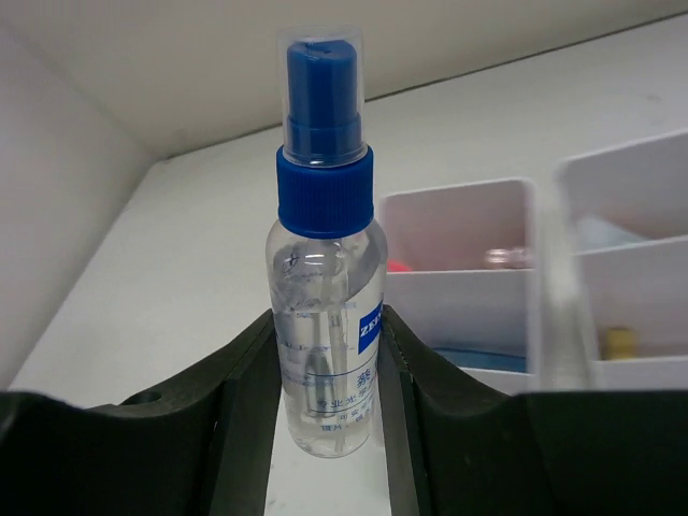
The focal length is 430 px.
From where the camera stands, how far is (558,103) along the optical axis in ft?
1.45

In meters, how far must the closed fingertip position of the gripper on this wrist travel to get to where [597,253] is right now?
0.15

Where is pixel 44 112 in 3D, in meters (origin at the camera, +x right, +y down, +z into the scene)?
(-0.524, -0.258, 0.729)

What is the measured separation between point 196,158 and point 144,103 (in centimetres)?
12.8

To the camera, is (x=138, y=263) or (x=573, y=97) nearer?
(x=573, y=97)

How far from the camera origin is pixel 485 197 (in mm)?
253

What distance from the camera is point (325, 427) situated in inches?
5.23

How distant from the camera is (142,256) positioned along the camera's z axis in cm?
67.2

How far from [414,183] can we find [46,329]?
64.0 centimetres

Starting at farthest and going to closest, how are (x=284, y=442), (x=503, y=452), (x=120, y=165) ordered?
(x=120, y=165) > (x=284, y=442) > (x=503, y=452)

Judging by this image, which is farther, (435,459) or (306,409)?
(306,409)

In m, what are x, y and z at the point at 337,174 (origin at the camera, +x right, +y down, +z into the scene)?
(-0.002, -0.019, 0.092)

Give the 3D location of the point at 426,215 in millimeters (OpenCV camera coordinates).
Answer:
(52, -30, 279)

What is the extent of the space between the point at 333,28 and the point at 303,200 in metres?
0.54

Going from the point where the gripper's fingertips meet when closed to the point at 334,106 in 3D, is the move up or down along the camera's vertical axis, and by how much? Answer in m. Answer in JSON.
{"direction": "up", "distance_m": 0.051}

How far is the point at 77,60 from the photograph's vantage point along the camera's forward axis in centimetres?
70.8

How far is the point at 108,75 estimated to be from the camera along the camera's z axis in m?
0.72

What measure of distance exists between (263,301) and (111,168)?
0.55 m

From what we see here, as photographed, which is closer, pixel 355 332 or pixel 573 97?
pixel 355 332

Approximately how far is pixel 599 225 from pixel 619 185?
1.05 inches

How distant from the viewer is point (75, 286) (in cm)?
72.6

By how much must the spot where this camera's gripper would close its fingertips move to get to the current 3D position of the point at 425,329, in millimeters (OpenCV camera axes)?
(64, 32, 168)

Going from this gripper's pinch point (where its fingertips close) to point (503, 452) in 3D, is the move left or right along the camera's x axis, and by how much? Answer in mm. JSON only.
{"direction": "right", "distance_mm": 19}

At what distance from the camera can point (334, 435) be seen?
13.6 cm

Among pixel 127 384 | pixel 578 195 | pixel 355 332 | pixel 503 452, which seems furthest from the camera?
pixel 127 384

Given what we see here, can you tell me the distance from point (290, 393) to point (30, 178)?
2.598ft

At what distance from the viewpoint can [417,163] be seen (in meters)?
0.49
